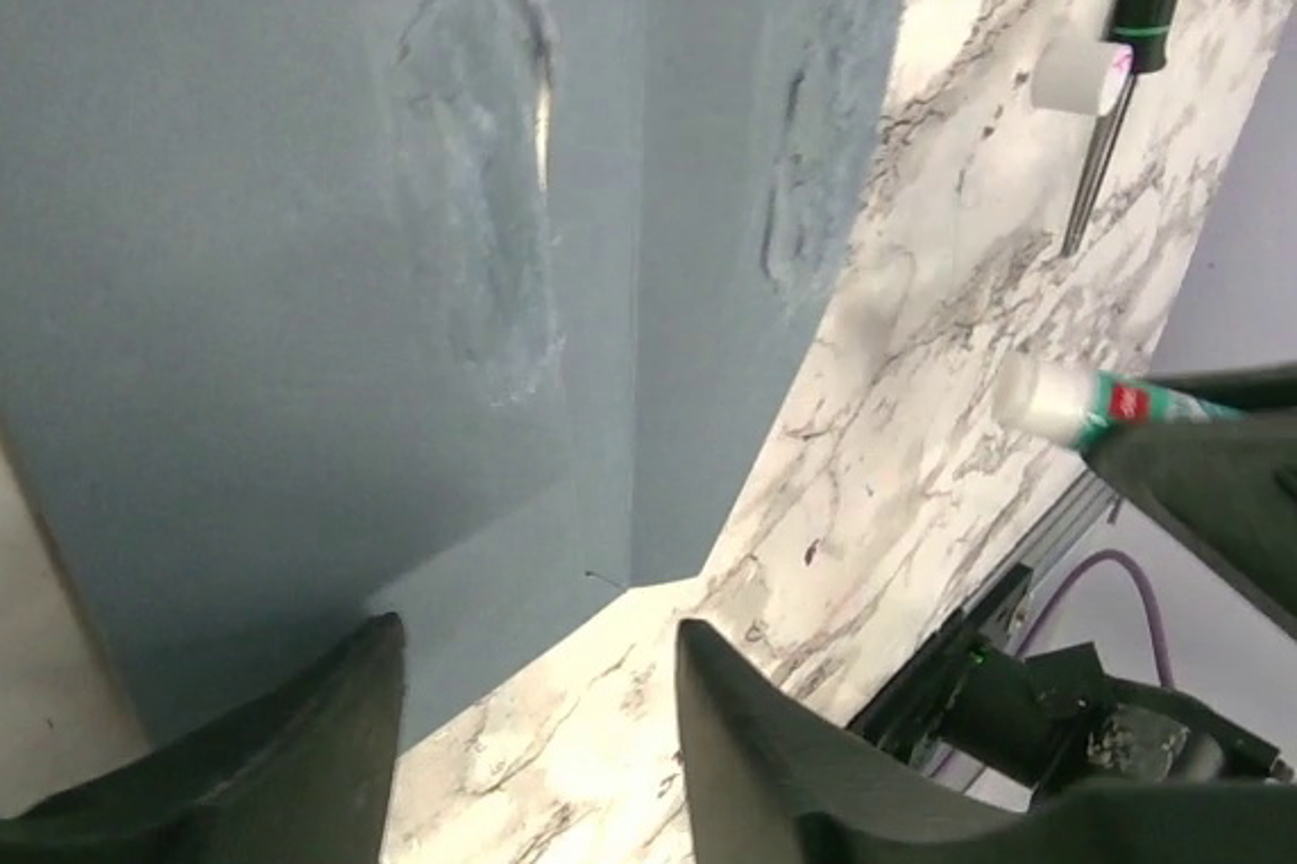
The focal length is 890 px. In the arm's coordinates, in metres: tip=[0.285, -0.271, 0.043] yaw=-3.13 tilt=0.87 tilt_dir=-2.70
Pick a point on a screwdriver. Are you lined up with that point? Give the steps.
Screwdriver: pixel (1148, 5)
Going straight down, the gripper lands at: (440, 578)
Offset right in the picture ≈ 0.293 m
Offset up in the picture ≈ 0.089 m
Picture right, in the arm's axes = (cos(yaw), sin(yaw)) = (cos(-3.13), sin(-3.13)) = (-1.000, -0.012)
Picture up, in the arm's axes = (-sin(yaw), cos(yaw)) = (0.012, -1.000)
Move = offset right · picture right + offset up · picture up = 0.293 · (-1.000, -0.012) + 0.089 · (0.012, -1.000) = (-0.292, -0.093) m
Target = tip + move = (0.285, -0.271) + (-0.292, -0.093) = (-0.007, -0.364) m
Length of the move = √((-0.292)² + (-0.093)²) = 0.306 m
Lined up (within 0.02 m)? 0.306 ≥ 0.02, so no
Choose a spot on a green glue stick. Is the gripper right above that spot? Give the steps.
Green glue stick: pixel (1062, 402)
Going straight down, the gripper lands at: (440, 578)
Offset right in the picture ≈ 0.132 m
Offset up in the picture ≈ 0.011 m
Picture right, in the arm's axes = (cos(yaw), sin(yaw)) = (cos(-3.13), sin(-3.13)) = (-1.000, -0.012)
Picture up, in the arm's axes = (-sin(yaw), cos(yaw)) = (0.012, -1.000)
Move = offset right · picture right + offset up · picture up = 0.132 · (-1.000, -0.012) + 0.011 · (0.012, -1.000) = (-0.132, -0.013) m
Target = tip + move = (0.285, -0.271) + (-0.132, -0.013) = (0.153, -0.284) m
Length of the move = √((-0.132)² + (-0.013)²) = 0.133 m
Lined up (within 0.02 m)? 0.133 ≥ 0.02, so no
